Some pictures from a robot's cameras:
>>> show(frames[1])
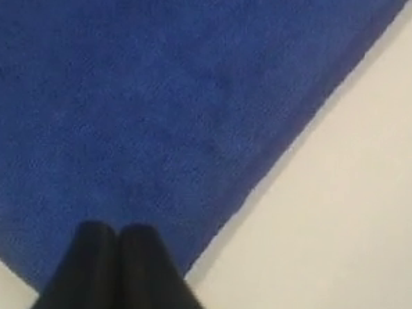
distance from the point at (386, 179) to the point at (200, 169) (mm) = 59
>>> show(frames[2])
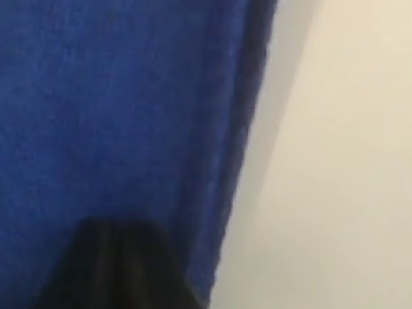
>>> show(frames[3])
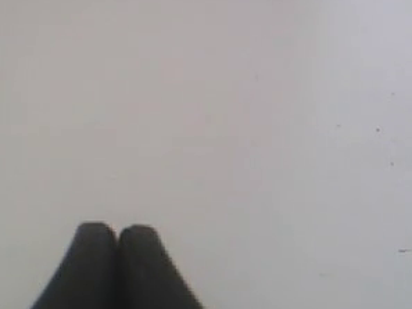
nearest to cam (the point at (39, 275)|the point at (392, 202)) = point at (39, 275)
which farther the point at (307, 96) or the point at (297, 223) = point at (307, 96)
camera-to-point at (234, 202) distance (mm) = 352
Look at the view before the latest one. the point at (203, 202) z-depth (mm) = 121
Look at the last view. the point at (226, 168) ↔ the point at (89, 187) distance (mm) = 74
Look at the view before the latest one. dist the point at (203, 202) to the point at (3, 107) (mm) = 39
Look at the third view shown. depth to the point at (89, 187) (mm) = 355
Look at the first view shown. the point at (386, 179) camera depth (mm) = 229
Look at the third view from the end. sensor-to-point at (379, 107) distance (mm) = 227
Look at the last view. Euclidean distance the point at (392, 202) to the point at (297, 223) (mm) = 50
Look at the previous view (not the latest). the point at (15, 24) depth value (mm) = 115
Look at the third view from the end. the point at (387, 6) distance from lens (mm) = 223
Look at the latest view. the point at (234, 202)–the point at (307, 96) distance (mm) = 103
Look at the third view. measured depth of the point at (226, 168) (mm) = 371
